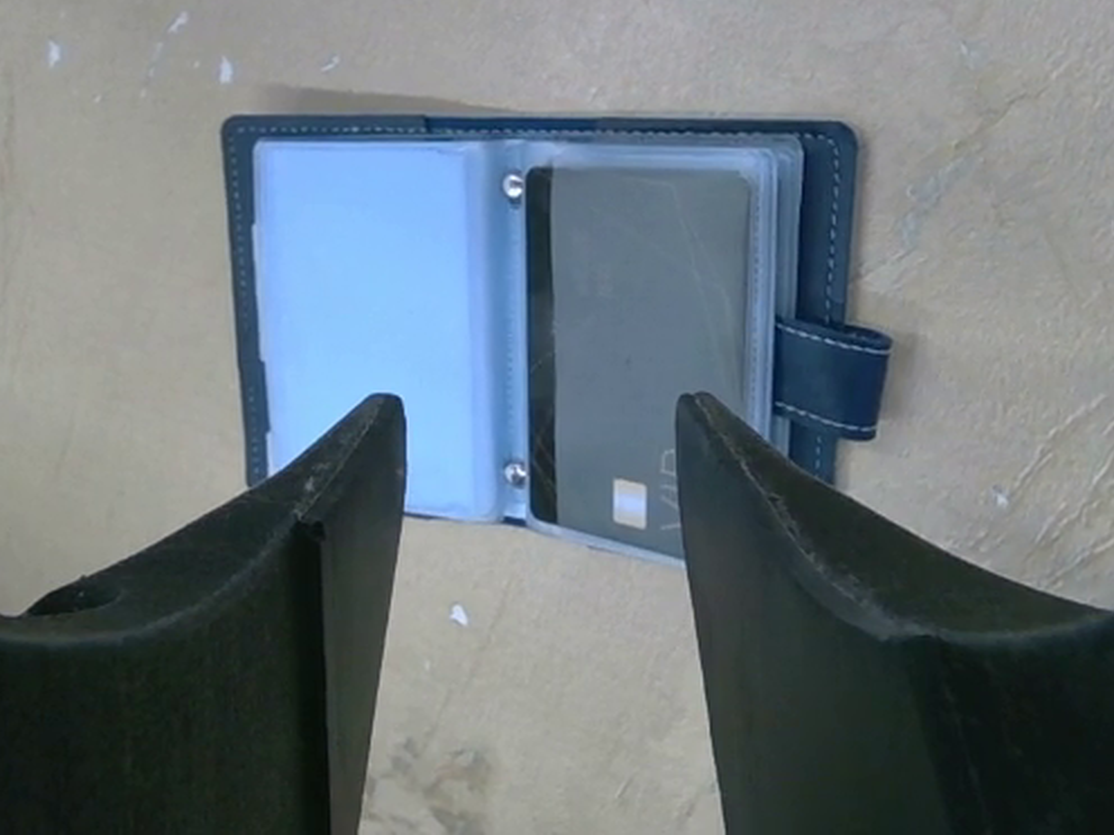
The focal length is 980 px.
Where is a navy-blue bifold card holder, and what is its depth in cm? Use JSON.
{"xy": [533, 272], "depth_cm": 22.2}
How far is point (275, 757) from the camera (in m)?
0.078
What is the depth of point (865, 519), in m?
0.094
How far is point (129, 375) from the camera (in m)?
0.313
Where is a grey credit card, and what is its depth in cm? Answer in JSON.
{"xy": [638, 230], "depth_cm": 20.5}
